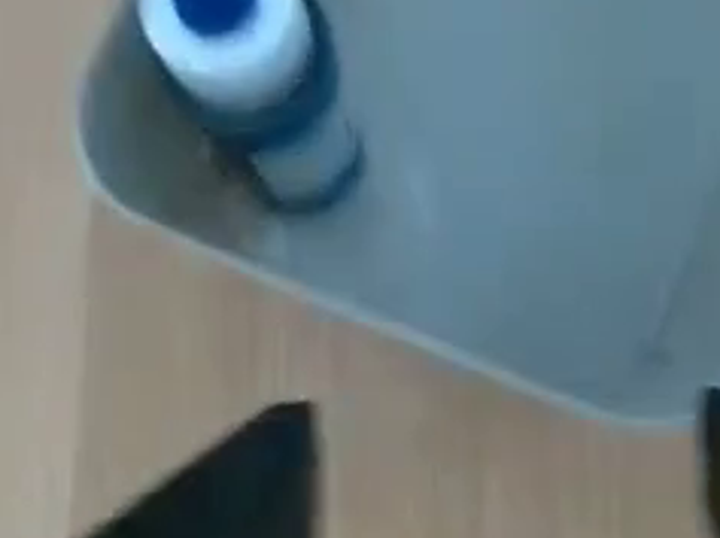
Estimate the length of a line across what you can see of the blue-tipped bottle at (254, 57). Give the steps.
True size ≈ 3.0 cm
Edge pixels: (182, 100), (321, 18)
Apparent size = √((321 − 182)² + (100 − 18)²) = 161 px
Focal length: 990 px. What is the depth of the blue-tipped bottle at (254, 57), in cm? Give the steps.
Distance from the camera = focal length × true size ÷ apparent size = 990 × 3.0 ÷ 161 = 18.4 cm
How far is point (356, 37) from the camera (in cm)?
27.0
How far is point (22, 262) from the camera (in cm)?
26.5
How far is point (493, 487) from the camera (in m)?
0.250
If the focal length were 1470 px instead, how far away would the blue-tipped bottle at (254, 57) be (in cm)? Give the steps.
Distance from the camera = focal length × true size ÷ apparent size = 1470 × 3.0 ÷ 161 = 27.4 cm
